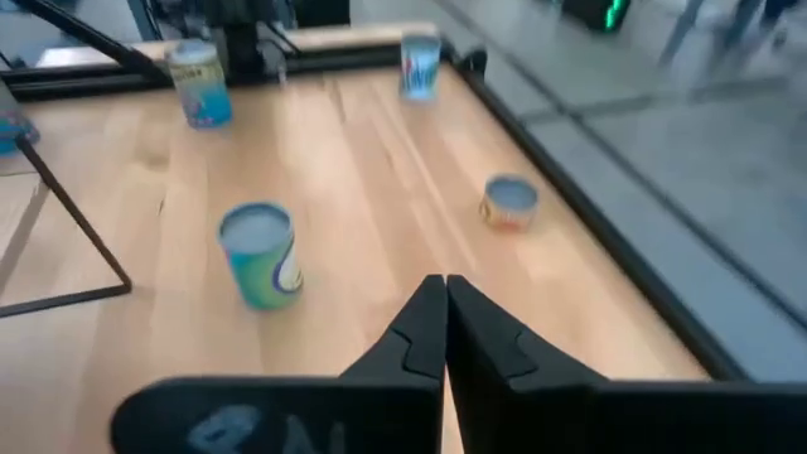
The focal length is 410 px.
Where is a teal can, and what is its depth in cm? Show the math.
Pixel: (256, 231)
Edge pixels: (249, 203), (270, 308)
Size in pixels = sqrt((270 - 249)^2 + (308 - 203)^2) = 107 px
Real size: about 10.1 cm
Distance from the camera = focal length * real size / size in pixels = 410 * 10.1 / 107 = 38.7 cm
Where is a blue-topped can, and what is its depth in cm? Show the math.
Pixel: (419, 44)
Edge pixels: (421, 35), (421, 98)
Size in pixels = 98 - 35 = 63 px
Real size: about 9.7 cm
Distance from the camera = focal length * real size / size in pixels = 410 * 9.7 / 63 = 63.1 cm
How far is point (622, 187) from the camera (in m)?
1.88
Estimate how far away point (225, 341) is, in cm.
37.0
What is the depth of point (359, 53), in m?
0.77
